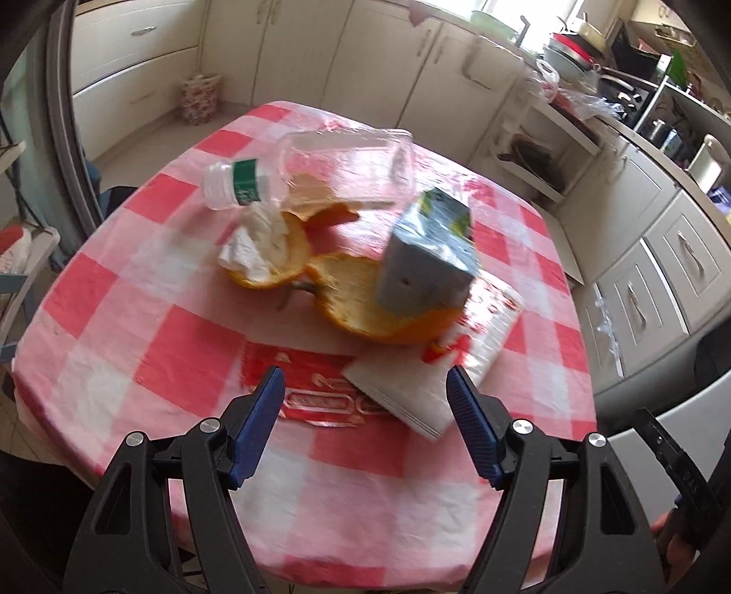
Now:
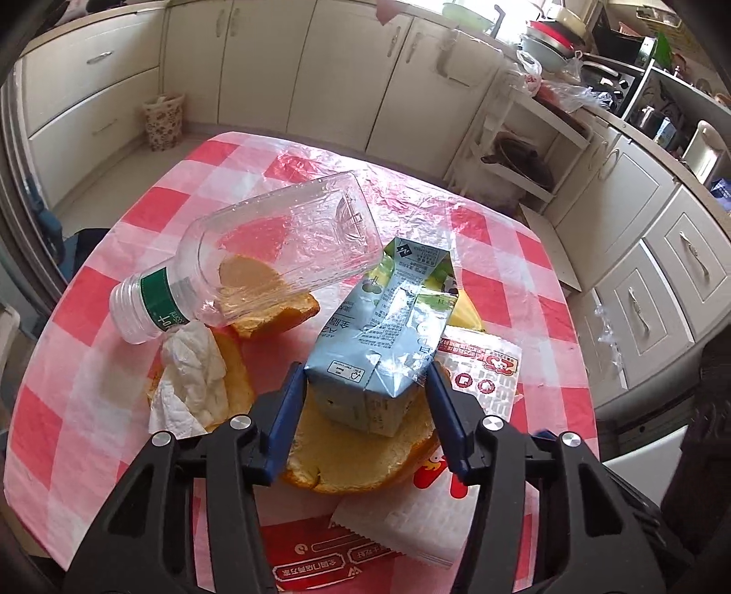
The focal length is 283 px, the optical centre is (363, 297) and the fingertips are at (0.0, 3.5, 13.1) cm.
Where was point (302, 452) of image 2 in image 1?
[338, 299]
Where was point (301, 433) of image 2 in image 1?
[342, 288]
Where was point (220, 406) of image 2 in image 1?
[280, 255]
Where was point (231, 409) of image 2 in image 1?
[290, 259]
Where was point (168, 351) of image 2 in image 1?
[248, 210]
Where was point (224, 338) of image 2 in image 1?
[287, 216]
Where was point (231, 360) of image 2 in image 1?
[292, 228]
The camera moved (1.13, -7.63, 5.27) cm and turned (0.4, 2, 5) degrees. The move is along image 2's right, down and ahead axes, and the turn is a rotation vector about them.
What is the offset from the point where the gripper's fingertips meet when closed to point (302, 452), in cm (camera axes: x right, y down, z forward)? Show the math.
In image 1: (338, 299)
Lens distortion: too large to triangulate
Depth ≈ 12.0 cm
Right of the camera ≈ -3.0 cm
Down from the camera ≈ 7.6 cm
From the fingertips = (right, down, depth) − fingertips = (-3.0, 7.6, 12.0) − (0.0, 3.5, 13.1) = (-3.0, 4.1, -1.1) cm
Would closing now pinch that exact spot? no
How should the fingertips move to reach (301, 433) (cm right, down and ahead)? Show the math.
In image 1: (342, 288)
Lens distortion: too large to triangulate
Depth ≈ 12.6 cm
Right of the camera ≈ -3.1 cm
Down from the camera ≈ 6.8 cm
From the fingertips = (right, down, depth) − fingertips = (-3.1, 6.8, 12.6) − (0.0, 3.5, 13.1) = (-3.1, 3.3, -0.5) cm
Would closing now pinch that exact spot? no
